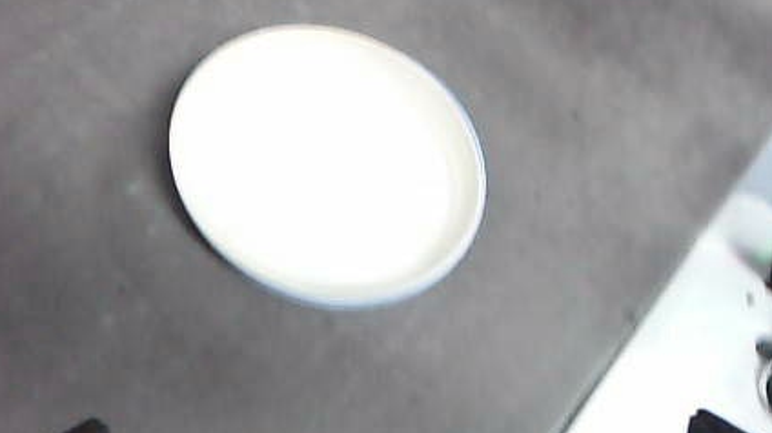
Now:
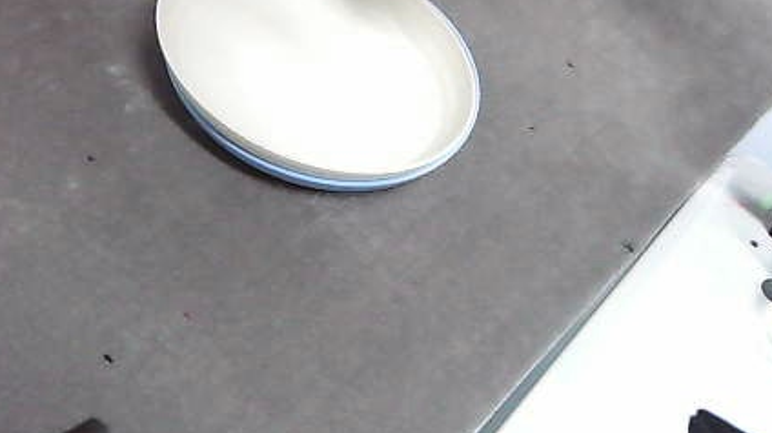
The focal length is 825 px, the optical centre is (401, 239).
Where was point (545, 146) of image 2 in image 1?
[549, 214]
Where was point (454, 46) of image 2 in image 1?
[458, 124]
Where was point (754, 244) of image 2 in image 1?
[750, 299]
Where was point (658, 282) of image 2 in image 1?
[657, 353]
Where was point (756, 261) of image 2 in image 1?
[752, 320]
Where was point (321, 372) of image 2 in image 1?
out of view
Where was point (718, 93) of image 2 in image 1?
[722, 127]
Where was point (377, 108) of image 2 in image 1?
[386, 198]
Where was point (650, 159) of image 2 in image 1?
[653, 214]
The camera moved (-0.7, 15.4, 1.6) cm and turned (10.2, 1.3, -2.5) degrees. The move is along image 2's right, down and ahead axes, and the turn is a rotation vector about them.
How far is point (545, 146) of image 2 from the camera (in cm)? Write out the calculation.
In image 1: (549, 214)
Lens distortion: small
Without the rotation = (549, 214) rotated by (-10.2, -1.3, 2.5) degrees = (529, 368)
Parallax in y = 368 - 146 = 222 px
Pixels from centre = 368 - 239 = 129 px
Depth = (focal length × move down - pixels from centre × move ahead) / parallax = (825 × 15.4 - 129 × 1.6) / 222 = (12705 - 206.4) / 222 = 12498.6 / 222 = 56.3 cm
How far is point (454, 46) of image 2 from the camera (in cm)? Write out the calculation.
In image 1: (458, 124)
Lens distortion: small
Without the rotation = (458, 124) rotated by (-10.2, -1.3, 2.5) degrees = (440, 274)
Parallax in y = 274 - 46 = 228 px
Pixels from centre = 274 - 239 = 35 px
Depth = (focal length × move down - pixels from centre × move ahead) / parallax = (825 × 15.4 - 35 × 1.6) / 228 = (12705 - 56) / 228 = 12649 / 228 = 55.5 cm
